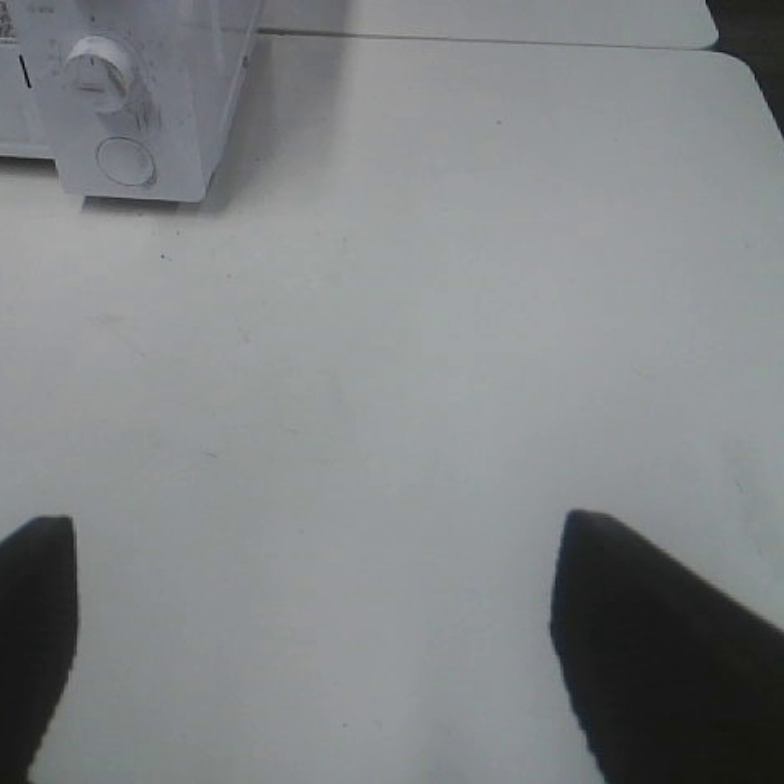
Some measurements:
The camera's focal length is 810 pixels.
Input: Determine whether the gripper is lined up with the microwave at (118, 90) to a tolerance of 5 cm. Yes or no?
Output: no
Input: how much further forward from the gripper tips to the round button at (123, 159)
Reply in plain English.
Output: The forward distance from the fingertips along the approach axis to the round button at (123, 159) is 41.7 cm.
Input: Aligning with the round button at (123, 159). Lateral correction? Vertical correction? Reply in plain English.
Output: The horizontal and vertical correction to target the round button at (123, 159) is 11.0 cm left and 0.8 cm up.
